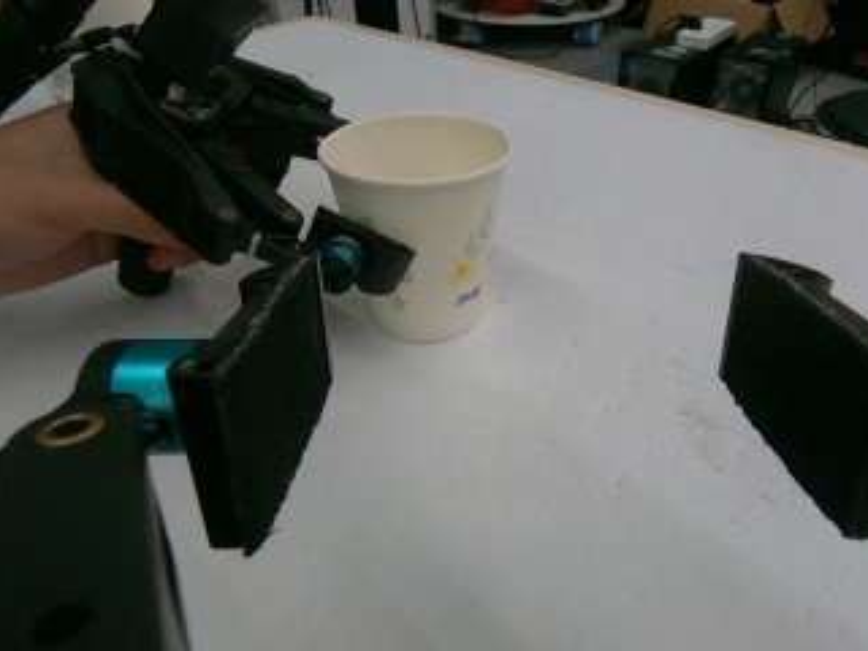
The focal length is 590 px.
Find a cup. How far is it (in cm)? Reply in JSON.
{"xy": [429, 229], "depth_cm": 22.0}
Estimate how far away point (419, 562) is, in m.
0.184
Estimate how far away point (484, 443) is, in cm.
21.9
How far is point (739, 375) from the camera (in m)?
0.105
